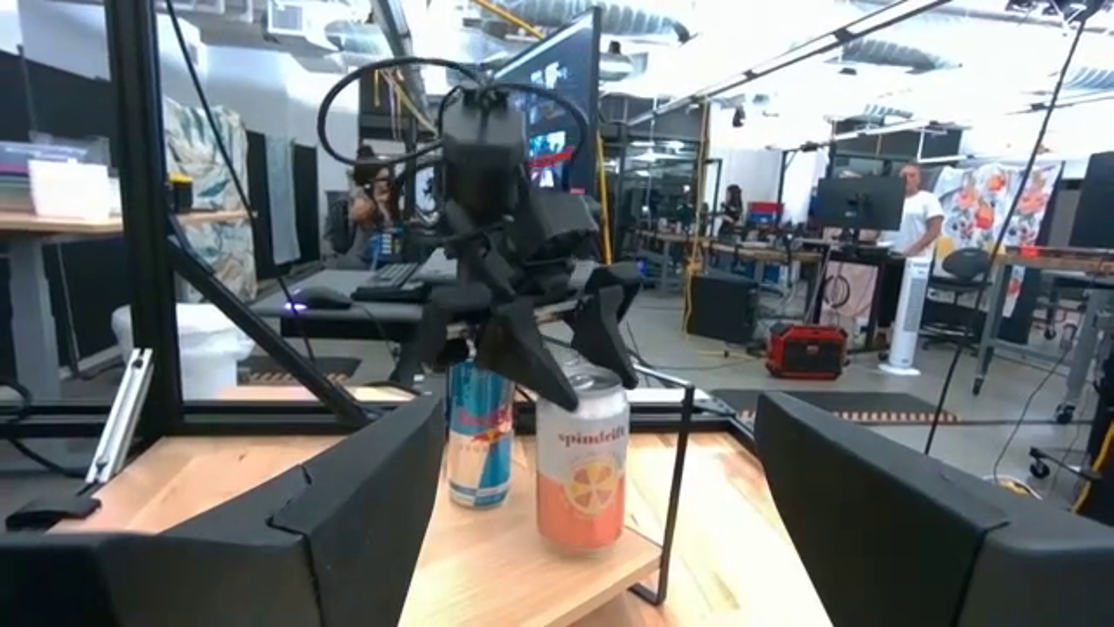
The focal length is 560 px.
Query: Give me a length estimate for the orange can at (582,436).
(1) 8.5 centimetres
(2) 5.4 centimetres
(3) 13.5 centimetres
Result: 3
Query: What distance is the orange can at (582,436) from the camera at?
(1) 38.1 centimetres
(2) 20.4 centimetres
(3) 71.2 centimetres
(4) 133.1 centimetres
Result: 1
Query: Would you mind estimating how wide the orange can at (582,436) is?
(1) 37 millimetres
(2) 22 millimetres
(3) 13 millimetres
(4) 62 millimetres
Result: 4
